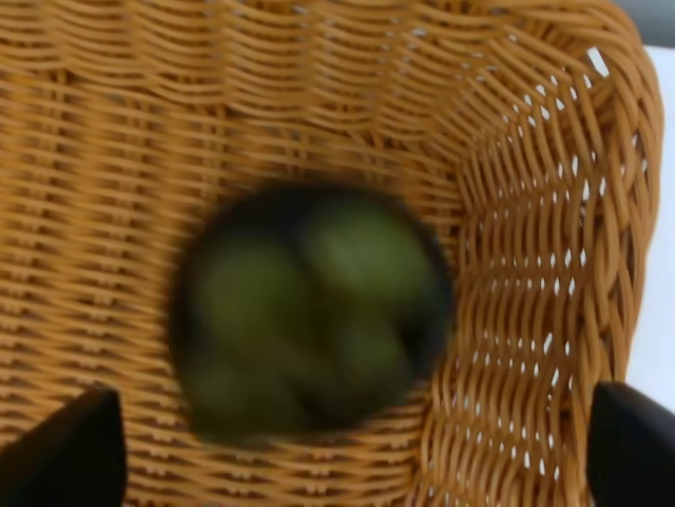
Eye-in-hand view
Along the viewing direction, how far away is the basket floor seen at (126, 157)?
Depth: 22.8 cm.
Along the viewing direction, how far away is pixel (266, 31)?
Depth: 20.1 cm.
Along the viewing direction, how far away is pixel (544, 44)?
Depth: 18.2 cm.
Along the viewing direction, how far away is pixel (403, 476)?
Depth: 22.7 cm.
